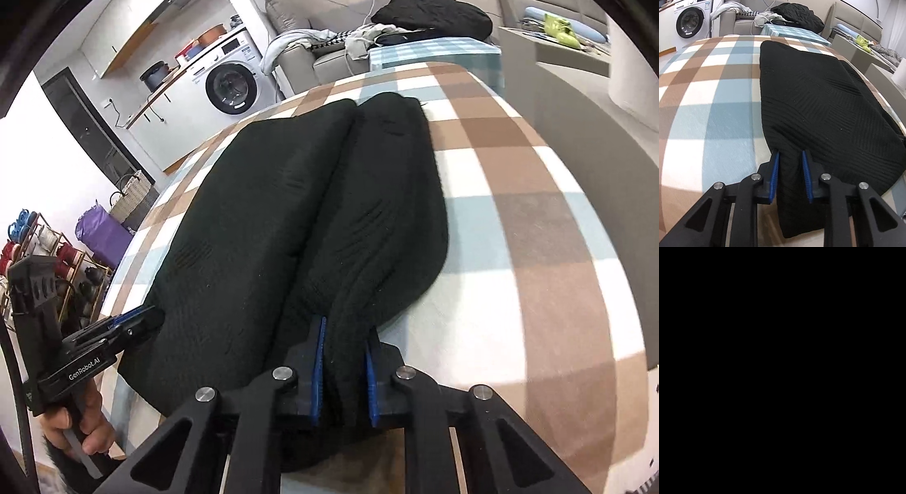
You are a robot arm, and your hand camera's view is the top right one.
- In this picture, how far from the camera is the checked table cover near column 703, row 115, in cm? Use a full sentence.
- The range from the camera to the checked table cover near column 703, row 115 is 17.0 centimetres.
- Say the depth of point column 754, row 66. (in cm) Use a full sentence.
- From the lens, point column 754, row 66 is about 27.8 centimetres away.
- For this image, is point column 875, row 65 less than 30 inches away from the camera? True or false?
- True.
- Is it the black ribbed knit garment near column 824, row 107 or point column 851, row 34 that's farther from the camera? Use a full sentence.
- As for the black ribbed knit garment near column 824, row 107 and point column 851, row 34, the farther away is point column 851, row 34.
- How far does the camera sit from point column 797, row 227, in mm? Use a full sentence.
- The z-distance from the camera to point column 797, row 227 is 95 millimetres.
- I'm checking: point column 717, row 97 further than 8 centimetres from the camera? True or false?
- True.
